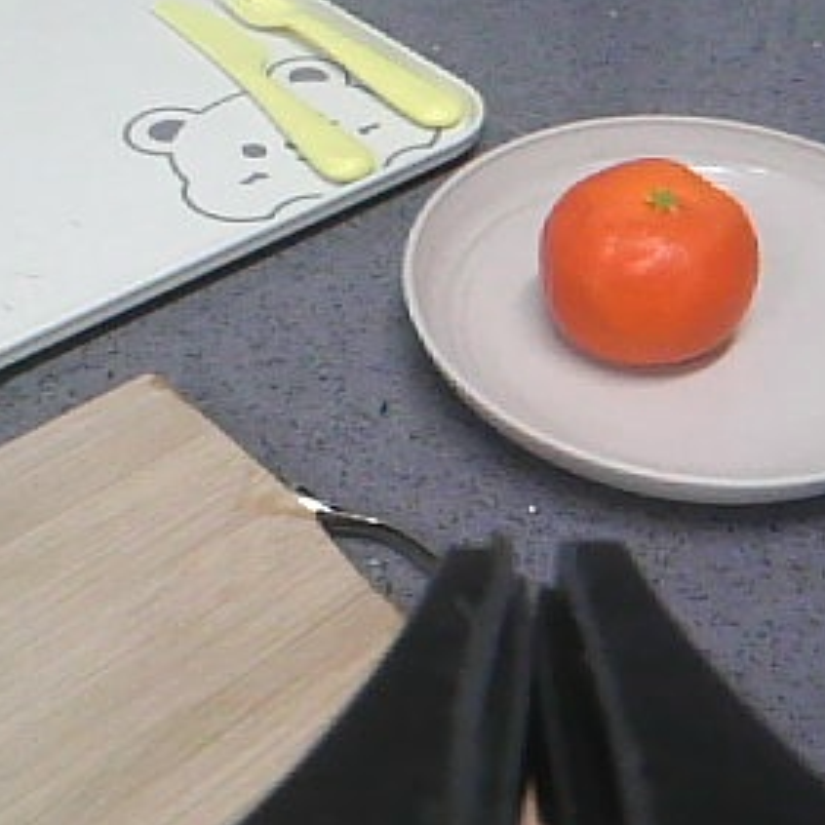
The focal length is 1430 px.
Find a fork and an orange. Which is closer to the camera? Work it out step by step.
Fork: at (428, 103), depth ≈ 59.3 cm
Orange: at (650, 250), depth ≈ 44.7 cm
Depths: 44.7 < 59.3
Closer: orange
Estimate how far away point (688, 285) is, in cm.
44.8
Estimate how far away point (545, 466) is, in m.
0.447
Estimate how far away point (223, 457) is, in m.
0.418
